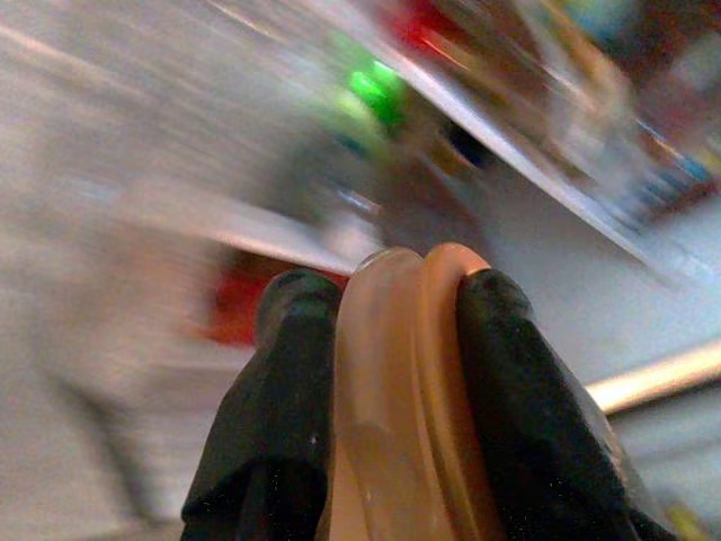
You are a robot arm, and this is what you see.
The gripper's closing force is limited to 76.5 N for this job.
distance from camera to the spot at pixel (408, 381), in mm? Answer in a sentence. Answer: By my estimate, the spot at pixel (408, 381) is 73 millimeters from the camera.
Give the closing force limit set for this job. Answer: 76.5 N
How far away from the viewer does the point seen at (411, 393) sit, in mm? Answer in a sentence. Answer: By my estimate, the point seen at (411, 393) is 71 millimeters from the camera.
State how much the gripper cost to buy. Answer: I can't tell the gripper's cost from a photo.
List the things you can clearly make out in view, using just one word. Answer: Gripper
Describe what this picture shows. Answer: A gripper with black outer parts and translucent orange-tan pieces between them points toward a heavily motion-blurred scene with pale surfaces, a bright green spot and some red patches.
